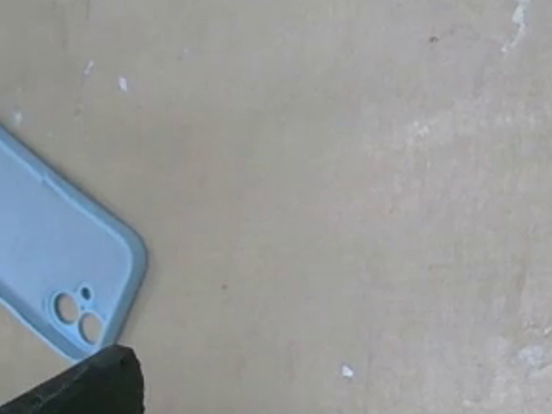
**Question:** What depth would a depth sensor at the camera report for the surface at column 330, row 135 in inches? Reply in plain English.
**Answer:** The z-distance from the camera to the surface at column 330, row 135 is 13.3 in.

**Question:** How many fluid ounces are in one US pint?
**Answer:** 16 US fluid ounces

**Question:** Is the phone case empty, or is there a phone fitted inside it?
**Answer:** The phone case is empty.

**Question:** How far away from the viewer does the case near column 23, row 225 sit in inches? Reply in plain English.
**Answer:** The distance between the camera and the case near column 23, row 225 comes out to 17.4 in.

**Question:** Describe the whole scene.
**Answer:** A light blue phone case with camera cut-outs lies on a worn beige surface, partly cut off by the left edge of the photo. A dark gripper tip shows at the bottom left. The rest of the surface is mostly bare, with a few pale flecks and scuffs.

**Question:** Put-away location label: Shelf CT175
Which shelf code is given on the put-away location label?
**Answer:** The shelf code is CT175.

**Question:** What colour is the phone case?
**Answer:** Light blue

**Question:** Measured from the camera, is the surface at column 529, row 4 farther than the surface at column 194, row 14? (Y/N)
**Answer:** N

